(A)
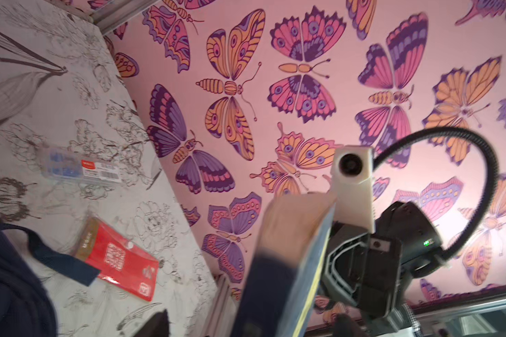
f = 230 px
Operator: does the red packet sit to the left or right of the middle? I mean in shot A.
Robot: left
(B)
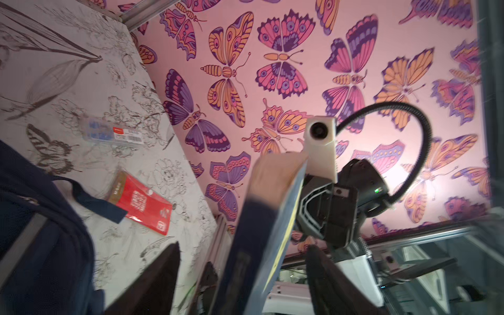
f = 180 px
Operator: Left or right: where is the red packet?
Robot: left
